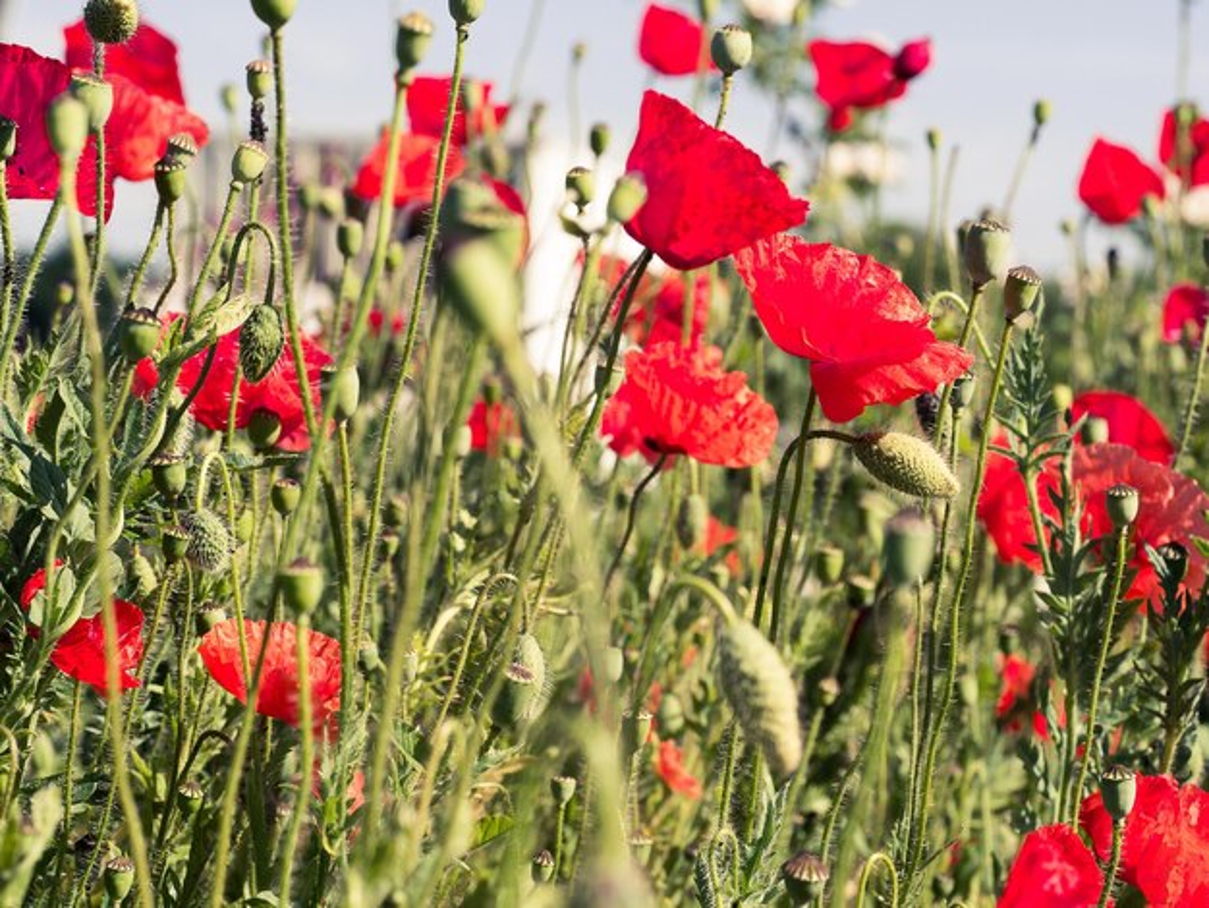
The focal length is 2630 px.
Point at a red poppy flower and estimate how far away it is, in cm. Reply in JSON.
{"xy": [846, 325], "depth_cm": 64.2}
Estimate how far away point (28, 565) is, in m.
0.625
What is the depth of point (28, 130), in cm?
67.4
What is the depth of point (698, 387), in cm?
75.1
